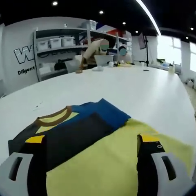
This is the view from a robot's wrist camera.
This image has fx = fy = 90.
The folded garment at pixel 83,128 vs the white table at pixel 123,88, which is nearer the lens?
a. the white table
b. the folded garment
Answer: b. the folded garment
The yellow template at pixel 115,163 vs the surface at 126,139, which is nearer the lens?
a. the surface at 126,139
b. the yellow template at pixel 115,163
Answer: b. the yellow template at pixel 115,163
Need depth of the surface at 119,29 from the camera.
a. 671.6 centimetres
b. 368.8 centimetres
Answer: b. 368.8 centimetres
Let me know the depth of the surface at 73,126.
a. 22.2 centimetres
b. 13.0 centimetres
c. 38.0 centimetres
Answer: a. 22.2 centimetres
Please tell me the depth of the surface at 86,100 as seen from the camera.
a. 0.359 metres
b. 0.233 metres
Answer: a. 0.359 metres
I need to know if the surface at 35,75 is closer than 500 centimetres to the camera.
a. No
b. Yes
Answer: b. Yes
